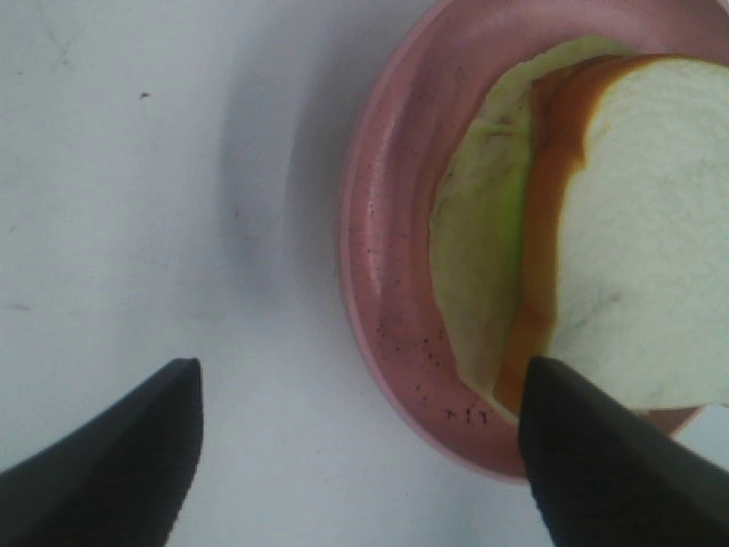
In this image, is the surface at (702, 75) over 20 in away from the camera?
Nope

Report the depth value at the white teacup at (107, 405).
No white teacup in view, so I can't say.

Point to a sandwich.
(581, 252)

